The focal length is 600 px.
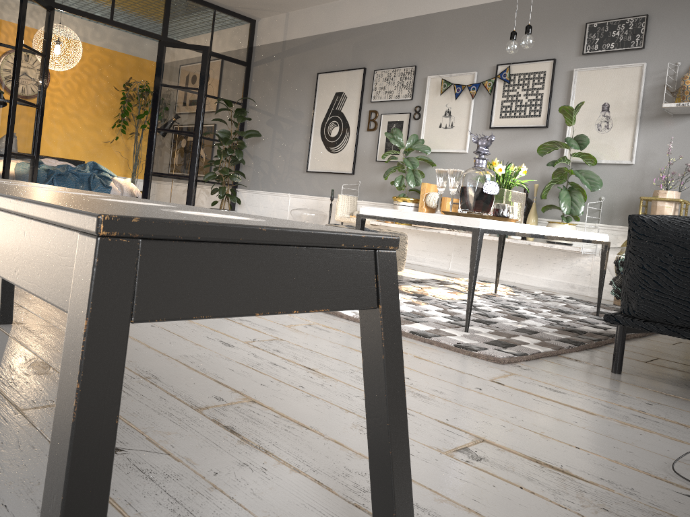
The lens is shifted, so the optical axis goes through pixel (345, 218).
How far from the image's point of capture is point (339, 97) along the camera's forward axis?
7.10m

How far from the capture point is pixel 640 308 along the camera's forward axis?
2.07m

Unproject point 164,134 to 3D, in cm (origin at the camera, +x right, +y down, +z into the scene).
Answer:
(-227, -105, 749)

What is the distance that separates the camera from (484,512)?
1.01 metres

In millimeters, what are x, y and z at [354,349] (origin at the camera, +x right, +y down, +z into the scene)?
(34, 460, 2076)

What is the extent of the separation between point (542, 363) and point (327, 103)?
548cm

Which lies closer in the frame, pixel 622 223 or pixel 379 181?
pixel 622 223

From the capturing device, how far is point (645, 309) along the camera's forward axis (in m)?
2.06

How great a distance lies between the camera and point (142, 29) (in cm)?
728

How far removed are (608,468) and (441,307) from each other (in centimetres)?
190

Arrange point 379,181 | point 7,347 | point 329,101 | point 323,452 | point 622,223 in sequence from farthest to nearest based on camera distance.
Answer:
point 329,101 > point 379,181 > point 622,223 > point 7,347 > point 323,452

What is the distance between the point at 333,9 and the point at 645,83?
3.93m

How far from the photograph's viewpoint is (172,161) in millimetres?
7491

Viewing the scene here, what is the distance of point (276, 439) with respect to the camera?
121 cm

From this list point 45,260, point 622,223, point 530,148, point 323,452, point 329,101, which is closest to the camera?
point 45,260

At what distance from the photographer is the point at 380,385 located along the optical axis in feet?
2.42

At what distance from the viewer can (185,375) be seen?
1573 mm

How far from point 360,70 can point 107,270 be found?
261 inches

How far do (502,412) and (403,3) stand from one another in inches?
226

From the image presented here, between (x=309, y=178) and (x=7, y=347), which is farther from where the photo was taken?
(x=309, y=178)

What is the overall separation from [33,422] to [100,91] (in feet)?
30.9

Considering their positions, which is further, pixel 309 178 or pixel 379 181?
pixel 309 178

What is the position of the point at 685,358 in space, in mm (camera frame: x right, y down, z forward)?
(1491, 616, 2610)
